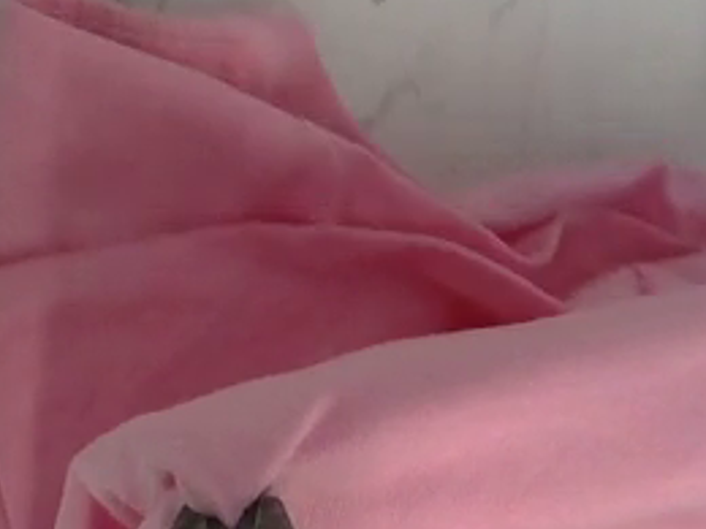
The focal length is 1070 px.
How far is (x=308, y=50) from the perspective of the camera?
257 mm

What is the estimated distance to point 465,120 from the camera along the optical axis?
11.54 inches

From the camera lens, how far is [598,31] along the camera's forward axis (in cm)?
30.9

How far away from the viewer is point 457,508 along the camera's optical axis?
18.0cm

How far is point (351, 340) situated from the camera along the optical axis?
0.263m

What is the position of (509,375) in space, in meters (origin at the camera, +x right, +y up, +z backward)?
(0.026, -0.019, -0.184)

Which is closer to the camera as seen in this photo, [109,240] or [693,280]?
[109,240]

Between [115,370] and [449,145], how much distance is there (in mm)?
111

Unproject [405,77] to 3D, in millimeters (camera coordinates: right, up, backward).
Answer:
(13, 47, -280)

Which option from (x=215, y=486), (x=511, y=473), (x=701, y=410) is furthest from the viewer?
(x=701, y=410)

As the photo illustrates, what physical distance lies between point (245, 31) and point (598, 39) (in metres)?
0.112

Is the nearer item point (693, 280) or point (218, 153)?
point (218, 153)

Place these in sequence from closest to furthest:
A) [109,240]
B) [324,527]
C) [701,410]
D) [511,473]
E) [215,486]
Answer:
1. [215,486]
2. [324,527]
3. [511,473]
4. [701,410]
5. [109,240]

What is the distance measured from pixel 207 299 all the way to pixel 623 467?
0.324 ft

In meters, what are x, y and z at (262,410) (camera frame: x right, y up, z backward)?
(-0.013, -0.021, -0.154)

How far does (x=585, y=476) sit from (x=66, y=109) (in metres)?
0.128

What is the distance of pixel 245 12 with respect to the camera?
0.251 metres

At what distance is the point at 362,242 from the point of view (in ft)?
0.841

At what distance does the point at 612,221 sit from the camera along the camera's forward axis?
0.307m

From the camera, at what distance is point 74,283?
231 mm

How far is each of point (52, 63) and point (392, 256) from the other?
0.091 meters

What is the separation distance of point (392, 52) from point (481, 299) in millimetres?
66

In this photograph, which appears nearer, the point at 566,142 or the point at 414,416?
the point at 414,416
